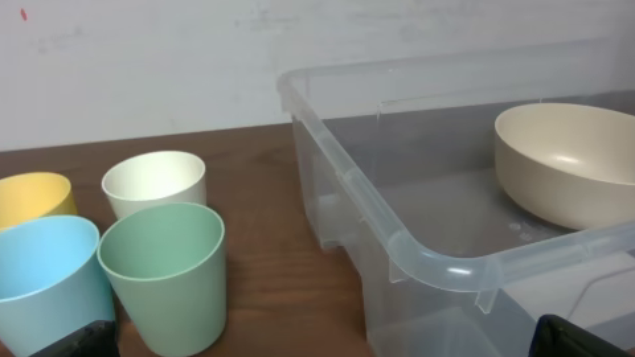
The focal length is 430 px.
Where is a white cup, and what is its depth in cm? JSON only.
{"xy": [159, 179], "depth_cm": 36.5}
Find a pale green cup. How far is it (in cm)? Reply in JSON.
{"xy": [162, 246], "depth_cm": 30.8}
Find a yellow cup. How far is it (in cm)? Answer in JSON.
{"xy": [27, 196], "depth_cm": 33.6}
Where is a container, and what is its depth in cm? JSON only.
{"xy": [467, 267], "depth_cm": 16.3}
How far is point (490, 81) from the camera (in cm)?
42.9
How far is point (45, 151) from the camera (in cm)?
56.9
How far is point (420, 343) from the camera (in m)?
0.207
